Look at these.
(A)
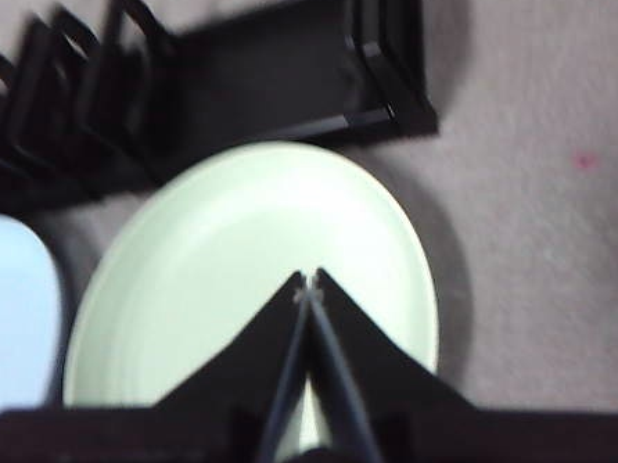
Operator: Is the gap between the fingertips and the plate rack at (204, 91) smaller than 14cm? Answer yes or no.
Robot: no
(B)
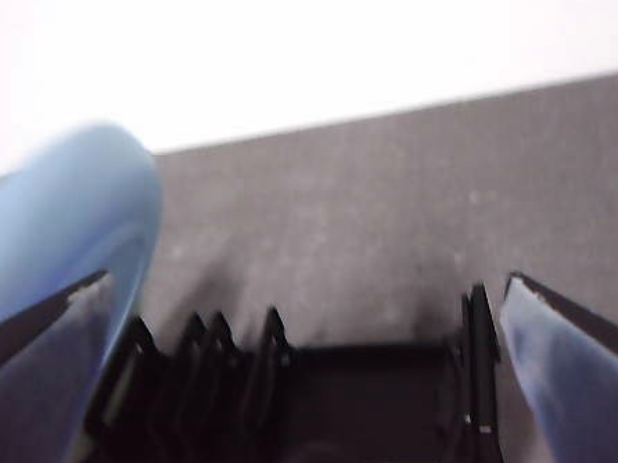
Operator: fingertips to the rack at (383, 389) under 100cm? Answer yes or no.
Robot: yes
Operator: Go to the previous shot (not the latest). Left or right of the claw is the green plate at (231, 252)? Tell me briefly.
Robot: The answer is left.
